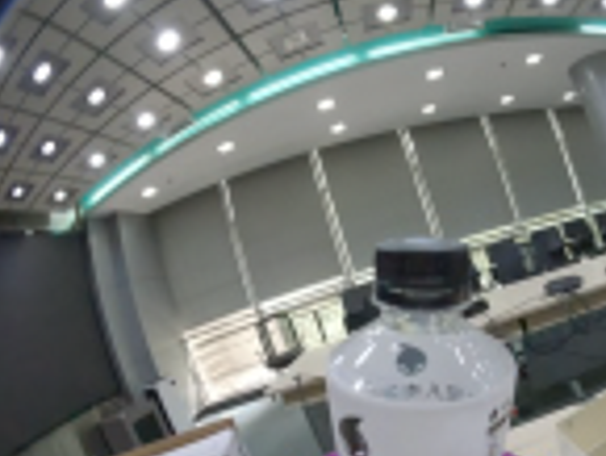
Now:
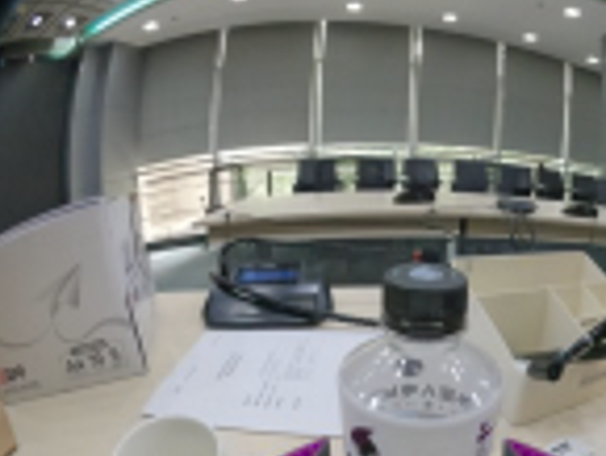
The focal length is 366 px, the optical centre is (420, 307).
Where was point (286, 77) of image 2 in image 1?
[300, 215]
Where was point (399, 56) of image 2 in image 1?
[396, 162]
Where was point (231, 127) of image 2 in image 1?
[264, 276]
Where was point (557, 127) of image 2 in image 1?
[564, 175]
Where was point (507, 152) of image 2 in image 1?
[530, 220]
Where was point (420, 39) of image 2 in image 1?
[409, 139]
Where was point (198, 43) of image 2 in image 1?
[202, 201]
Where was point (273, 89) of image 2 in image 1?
[292, 231]
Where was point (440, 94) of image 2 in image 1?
[448, 187]
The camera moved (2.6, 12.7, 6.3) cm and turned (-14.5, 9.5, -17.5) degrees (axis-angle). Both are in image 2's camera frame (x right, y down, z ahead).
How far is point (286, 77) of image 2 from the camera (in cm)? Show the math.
Match in image 1: (300, 215)
Lens distortion: too large to triangulate
Depth by eye: about 396.6 cm
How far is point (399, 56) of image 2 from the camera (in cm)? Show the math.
Match in image 1: (396, 162)
Lens distortion: too large to triangulate
Depth by eye: about 426.7 cm
